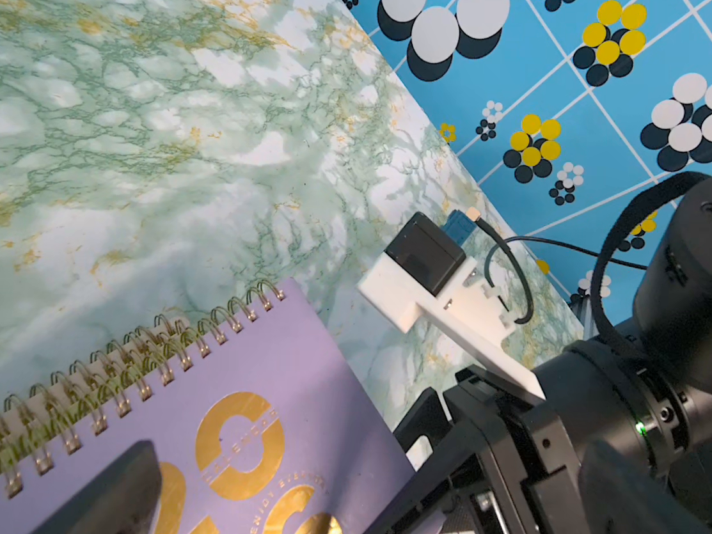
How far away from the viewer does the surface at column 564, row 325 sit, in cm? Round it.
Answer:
The camera is 59 cm from the surface at column 564, row 325.
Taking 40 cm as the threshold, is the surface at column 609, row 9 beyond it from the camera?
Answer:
yes
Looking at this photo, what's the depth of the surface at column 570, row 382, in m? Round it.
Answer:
Looks like 0.20 m.
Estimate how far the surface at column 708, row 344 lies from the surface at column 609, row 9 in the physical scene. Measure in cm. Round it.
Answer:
It comes to 55 cm.
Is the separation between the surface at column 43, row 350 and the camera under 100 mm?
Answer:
no
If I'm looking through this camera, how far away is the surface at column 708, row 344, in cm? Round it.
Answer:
Roughly 15 cm from the viewpoint.
